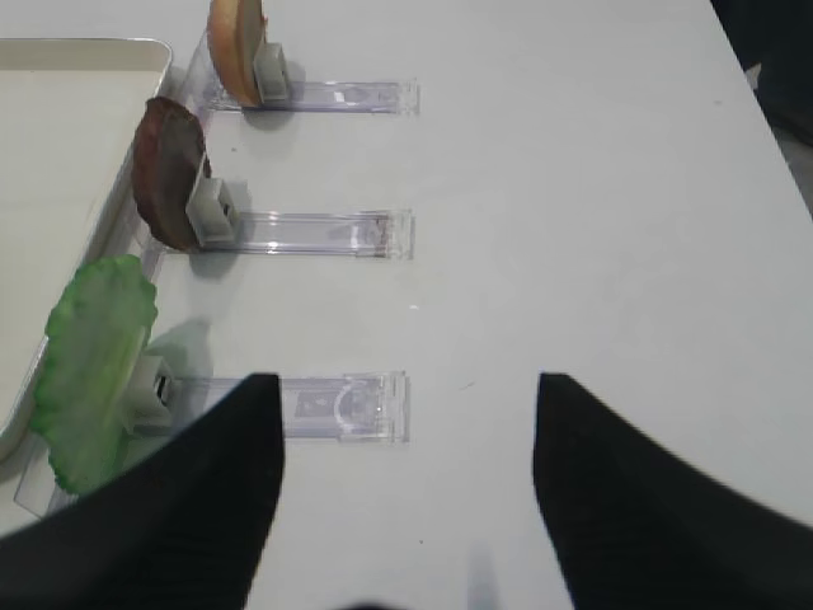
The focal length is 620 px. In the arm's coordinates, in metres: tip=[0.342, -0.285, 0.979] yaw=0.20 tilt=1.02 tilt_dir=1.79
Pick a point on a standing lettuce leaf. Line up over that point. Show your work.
Standing lettuce leaf: at (95, 361)
Where the gripper would land: (418, 607)
Error right in the picture ~ -0.143 m
Error up in the picture ~ 0.088 m
Picture right, in the arm's axes = (cos(yaw), sin(yaw)) = (cos(0.20), sin(0.20)) = (0.980, 0.199)
Picture up, in the arm's axes = (-sin(yaw), cos(yaw)) = (-0.199, 0.980)
Move = error right * picture right + error up * picture up = -0.143 * (0.980, 0.199) + 0.088 * (-0.199, 0.980) = (-0.158, 0.058) m
New position = tip + move = (0.342, -0.285) + (-0.158, 0.058) = (0.184, -0.227) m
Length of the move = sqrt((-0.158)**2 + 0.058**2) = 0.168 m
Lined up before moving (within 0.02 m)? 0.168 >= 0.02, so no
